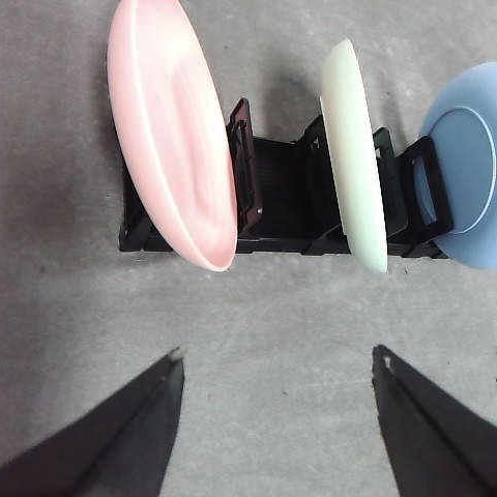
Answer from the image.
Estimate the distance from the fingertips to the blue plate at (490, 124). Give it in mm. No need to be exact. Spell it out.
three hundred eighty millimetres
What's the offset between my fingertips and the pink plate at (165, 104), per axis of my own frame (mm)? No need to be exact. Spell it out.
left by eighty-four millimetres / up by fifty millimetres / forward by two hundred forty-nine millimetres
